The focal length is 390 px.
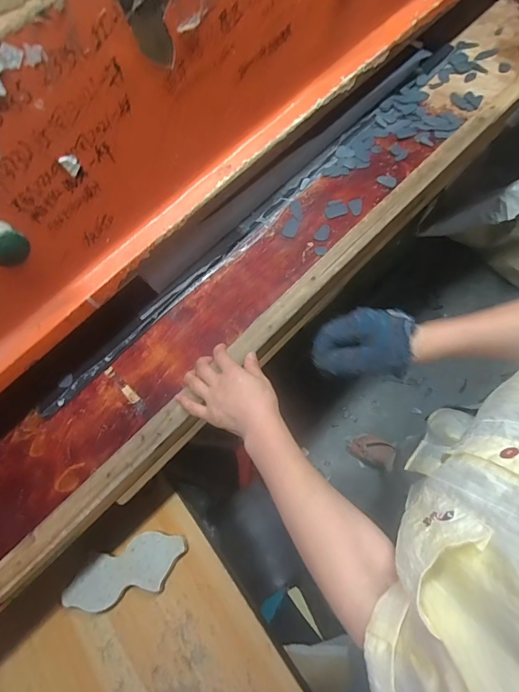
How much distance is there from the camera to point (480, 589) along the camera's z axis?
8.67 inches

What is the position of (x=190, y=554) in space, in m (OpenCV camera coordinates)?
(-0.105, 0.321, 0.600)

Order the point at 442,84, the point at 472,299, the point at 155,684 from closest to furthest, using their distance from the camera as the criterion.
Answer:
the point at 155,684 → the point at 442,84 → the point at 472,299

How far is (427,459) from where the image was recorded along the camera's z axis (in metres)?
0.494

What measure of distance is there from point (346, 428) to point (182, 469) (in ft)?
1.933

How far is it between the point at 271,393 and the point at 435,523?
227mm

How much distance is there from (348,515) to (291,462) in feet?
0.234

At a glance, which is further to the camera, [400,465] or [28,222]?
[400,465]

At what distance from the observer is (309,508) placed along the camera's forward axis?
0.353 m

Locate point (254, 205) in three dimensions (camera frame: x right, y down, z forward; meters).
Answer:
(-0.006, -0.215, 0.610)

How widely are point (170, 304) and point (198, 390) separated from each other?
0.524 ft

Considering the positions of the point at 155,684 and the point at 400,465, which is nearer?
the point at 155,684

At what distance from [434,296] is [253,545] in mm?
1075

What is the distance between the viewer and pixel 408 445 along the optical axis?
4.125 feet

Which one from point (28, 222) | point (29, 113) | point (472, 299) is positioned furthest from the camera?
point (472, 299)

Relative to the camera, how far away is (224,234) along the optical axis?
23.68 inches

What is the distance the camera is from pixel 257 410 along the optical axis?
432 millimetres

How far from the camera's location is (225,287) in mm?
588

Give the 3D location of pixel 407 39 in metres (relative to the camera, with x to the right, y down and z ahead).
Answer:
(0.222, -0.458, 0.592)

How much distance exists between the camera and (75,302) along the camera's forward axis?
1.566 ft

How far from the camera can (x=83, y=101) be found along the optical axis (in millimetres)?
363

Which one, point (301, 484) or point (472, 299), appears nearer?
point (301, 484)

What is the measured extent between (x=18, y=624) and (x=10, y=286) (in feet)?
1.726
